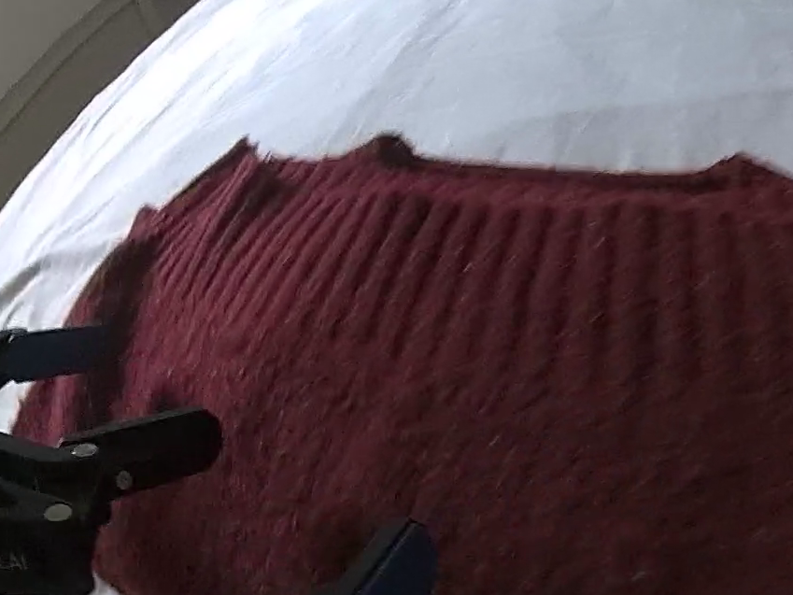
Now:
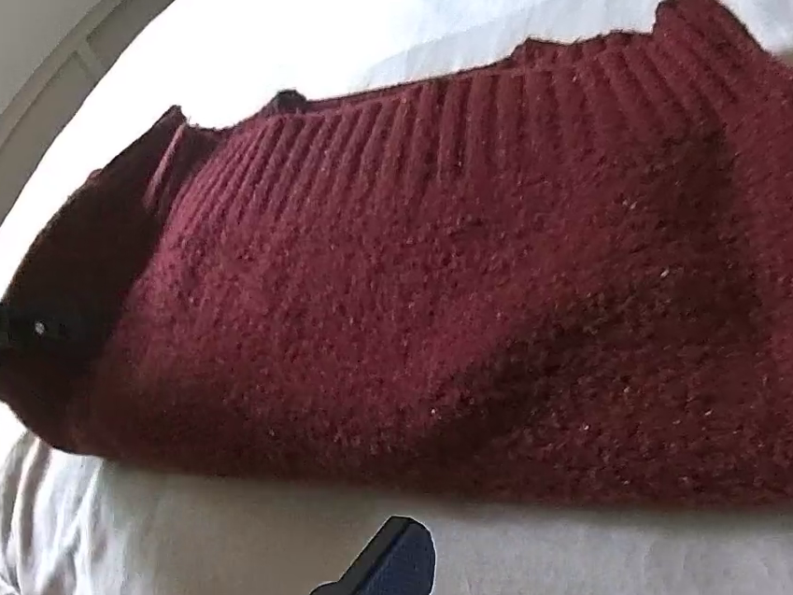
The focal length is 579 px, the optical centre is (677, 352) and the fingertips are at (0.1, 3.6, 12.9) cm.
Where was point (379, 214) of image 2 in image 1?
[573, 412]
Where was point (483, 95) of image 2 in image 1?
[714, 249]
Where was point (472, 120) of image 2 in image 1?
[702, 288]
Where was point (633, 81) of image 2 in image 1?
out of view
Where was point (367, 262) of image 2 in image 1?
[558, 488]
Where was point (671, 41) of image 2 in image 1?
out of view
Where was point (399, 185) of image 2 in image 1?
[602, 371]
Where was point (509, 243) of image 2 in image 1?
[782, 510]
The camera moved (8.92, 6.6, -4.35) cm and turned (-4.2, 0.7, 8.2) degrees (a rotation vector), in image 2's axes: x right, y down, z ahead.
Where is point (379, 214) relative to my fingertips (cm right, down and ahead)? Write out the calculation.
Same point in image 1: (573, 412)
Lens distortion: too large to triangulate
Depth ≈ 20.2 cm
Right of the camera ≈ -11.7 cm
Down from the camera ≈ -5.4 cm
From the fingertips = (right, down, depth) − fingertips = (-11.7, -5.4, 20.2) − (0.1, 3.6, 12.9) = (-11.8, -9.0, 7.3) cm
Between the fingers? no
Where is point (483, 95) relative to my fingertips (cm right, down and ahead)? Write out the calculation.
Same point in image 1: (714, 249)
Lens distortion: too large to triangulate
Depth ≈ 22.9 cm
Right of the camera ≈ -8.6 cm
Down from the camera ≈ -11.4 cm
From the fingertips = (right, down, depth) − fingertips = (-8.6, -11.4, 22.9) − (0.1, 3.6, 12.9) = (-8.7, -15.0, 10.0) cm
Between the fingers? no
